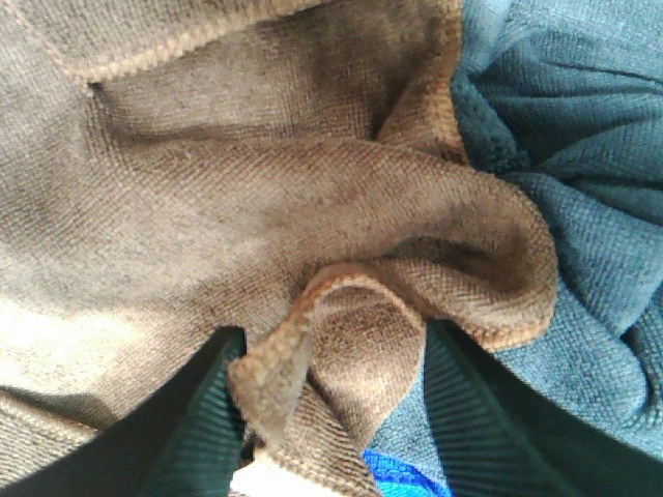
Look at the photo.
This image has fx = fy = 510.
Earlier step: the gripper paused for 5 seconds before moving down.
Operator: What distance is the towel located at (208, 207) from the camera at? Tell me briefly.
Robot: Around 0.122 m.
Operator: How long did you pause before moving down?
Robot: 5 seconds
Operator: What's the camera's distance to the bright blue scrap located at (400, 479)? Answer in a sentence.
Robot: The camera is 0.171 m from the bright blue scrap located at (400, 479).
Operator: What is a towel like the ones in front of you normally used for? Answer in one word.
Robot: Drying
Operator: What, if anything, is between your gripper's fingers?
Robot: A fold of brown cloth
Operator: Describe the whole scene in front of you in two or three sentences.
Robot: Crumpled brown and blue-grey cloths fill the view, with the blue-grey fabric on the right side. The brown fabric is folded and has stitched edges. A small patch of bright blue shows at the bottom, near the two dark fingers.
